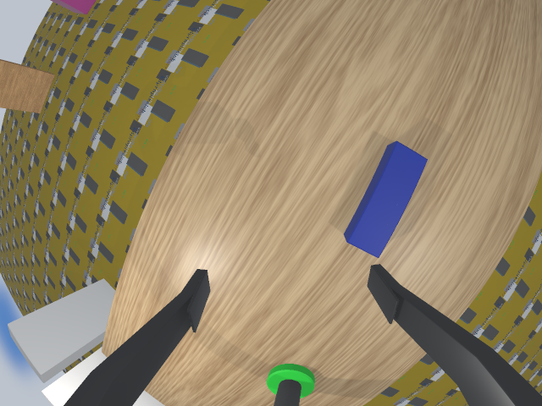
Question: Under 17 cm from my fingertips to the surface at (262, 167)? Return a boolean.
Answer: False

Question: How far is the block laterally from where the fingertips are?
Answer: Right 12.9 cm

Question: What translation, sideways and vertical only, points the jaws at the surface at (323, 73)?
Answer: Right 6.6 cm, up 17.4 cm

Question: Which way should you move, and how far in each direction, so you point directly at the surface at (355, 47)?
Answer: Right 11.7 cm, up 22.1 cm

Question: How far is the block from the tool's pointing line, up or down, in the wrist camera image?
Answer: Up 0.7 cm

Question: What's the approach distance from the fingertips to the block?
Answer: 15.2 cm

